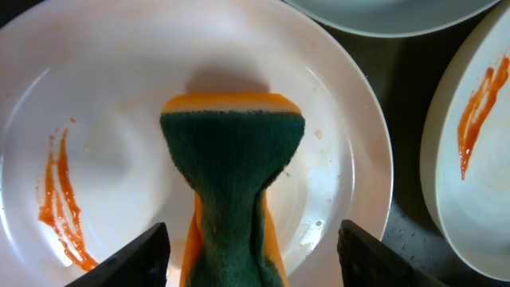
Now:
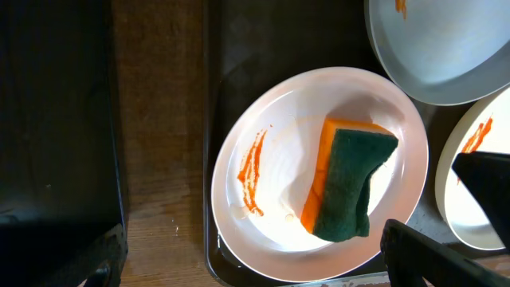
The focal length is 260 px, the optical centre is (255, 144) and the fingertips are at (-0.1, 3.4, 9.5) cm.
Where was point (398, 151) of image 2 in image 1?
[336, 137]
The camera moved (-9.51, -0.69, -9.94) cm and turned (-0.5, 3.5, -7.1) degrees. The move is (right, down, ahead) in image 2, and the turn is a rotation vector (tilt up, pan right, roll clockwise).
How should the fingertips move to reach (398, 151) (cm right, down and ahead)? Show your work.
In image 1: (336, 137)
Lens distortion: small
Without the rotation = (336, 137) rotated by (0.5, -3.5, 7.1) degrees = (319, 144)
Disparity in x = 319 − 398 = -79 px
Pixels from centre = 319 − 255 = 64 px
Depth = (focal length × move right − pixels from centre × move ahead) ÷ disparity = (260 × (-9.51) − 64 × (-9.94)) ÷ (-79) = (-2472.6 − (-636.16)) ÷ (-79) = -1836.44 ÷ (-79) = 23.2 cm
Right of the camera ≈ 12.9 cm
Down from the camera ≈ 0.7 cm
From the fingertips = (right, down, depth) − fingertips = (12.9, 0.7, 23.2) − (-0.1, 3.4, 9.5) = (13.0, -2.7, 13.7) cm
Between the fingers? no
